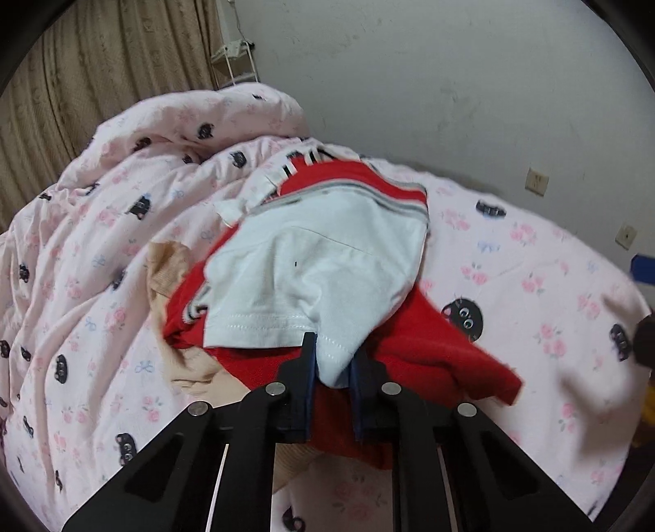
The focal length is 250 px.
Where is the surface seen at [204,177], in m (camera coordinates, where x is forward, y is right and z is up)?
(0.268, -0.153, 0.124)

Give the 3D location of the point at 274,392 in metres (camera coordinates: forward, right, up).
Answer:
(0.074, -0.017, -0.037)

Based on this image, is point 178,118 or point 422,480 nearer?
point 422,480

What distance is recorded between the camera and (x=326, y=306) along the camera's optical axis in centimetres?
11.5

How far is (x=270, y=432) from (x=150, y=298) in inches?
8.29

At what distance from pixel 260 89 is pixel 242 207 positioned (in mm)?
292

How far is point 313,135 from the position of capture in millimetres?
1360

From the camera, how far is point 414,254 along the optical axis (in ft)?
0.528

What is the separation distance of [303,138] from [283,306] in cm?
41.4

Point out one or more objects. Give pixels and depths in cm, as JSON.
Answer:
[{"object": "red garment", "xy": [430, 348], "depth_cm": 11.2}, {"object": "bed", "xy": [532, 286], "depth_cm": 14.2}, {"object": "heaped duvet", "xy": [122, 172], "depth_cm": 21.4}, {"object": "white T-shirt", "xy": [315, 262], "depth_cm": 13.3}, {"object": "beige garment", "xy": [163, 269], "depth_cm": 20.8}]

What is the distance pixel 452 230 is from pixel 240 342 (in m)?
0.184

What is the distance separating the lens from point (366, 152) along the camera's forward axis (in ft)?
3.883

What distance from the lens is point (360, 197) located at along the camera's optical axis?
17.3cm

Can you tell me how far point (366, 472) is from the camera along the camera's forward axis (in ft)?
0.333

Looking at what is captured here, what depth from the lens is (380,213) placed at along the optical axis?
171 millimetres

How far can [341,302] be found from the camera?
0.118 metres

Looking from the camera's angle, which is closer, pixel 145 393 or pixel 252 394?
pixel 252 394

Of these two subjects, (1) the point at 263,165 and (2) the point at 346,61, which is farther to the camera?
(2) the point at 346,61
